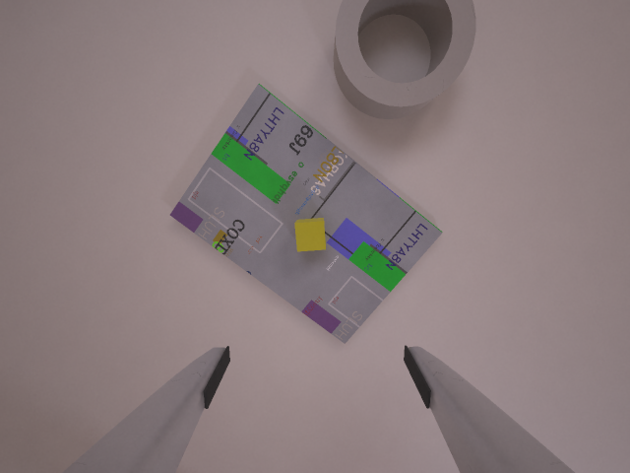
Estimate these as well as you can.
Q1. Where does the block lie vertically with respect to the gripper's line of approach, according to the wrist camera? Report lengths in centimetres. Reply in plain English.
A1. In the eye-in-hand camera, the up/down gap between the gripper's aim and the block is 2 cm up.

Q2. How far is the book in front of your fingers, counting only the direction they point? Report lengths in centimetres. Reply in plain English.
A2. The fingertips would come level with the book after a forward move of 19 cm.

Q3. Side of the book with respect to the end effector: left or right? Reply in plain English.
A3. The side of the gripper that the book is on is the left.

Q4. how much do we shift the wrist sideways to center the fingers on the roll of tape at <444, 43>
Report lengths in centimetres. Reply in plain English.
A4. The lateral move that lines the hand up with the roll of tape is 11 cm to the right.

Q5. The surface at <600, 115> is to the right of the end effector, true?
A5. Yep.

